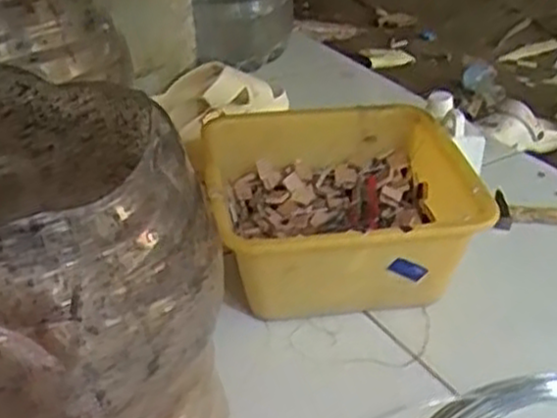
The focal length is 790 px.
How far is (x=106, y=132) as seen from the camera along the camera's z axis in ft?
1.721

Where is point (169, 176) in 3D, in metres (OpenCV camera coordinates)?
(-0.058, -0.017, 0.416)

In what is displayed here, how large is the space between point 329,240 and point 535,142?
0.738 meters

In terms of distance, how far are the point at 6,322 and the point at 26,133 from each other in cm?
22.3

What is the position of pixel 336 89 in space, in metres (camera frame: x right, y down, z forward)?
(0.093, -0.189, 1.258)

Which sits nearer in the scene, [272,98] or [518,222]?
[518,222]

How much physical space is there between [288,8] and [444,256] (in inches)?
26.00

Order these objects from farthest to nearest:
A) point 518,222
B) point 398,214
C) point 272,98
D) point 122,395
1. point 272,98
2. point 518,222
3. point 398,214
4. point 122,395

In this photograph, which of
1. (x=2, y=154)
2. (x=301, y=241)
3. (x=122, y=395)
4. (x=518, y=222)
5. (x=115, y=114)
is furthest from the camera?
(x=518, y=222)

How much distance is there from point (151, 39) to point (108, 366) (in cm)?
73.7

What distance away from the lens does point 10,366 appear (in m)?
0.352

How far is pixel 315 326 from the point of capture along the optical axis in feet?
2.529

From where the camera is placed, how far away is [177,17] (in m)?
1.040

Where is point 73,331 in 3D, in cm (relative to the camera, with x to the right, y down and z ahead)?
(-9.4, 5.6, 35.8)

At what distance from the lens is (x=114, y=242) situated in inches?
14.44

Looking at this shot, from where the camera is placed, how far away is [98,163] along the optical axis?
1.819 ft

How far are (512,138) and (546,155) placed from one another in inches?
3.74

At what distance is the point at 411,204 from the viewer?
85.7 centimetres

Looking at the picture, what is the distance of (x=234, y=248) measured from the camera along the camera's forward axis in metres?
0.690

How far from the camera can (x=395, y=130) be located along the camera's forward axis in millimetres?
912

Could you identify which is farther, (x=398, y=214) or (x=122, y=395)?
(x=398, y=214)

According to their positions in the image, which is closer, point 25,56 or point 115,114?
point 115,114

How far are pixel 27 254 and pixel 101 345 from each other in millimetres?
57
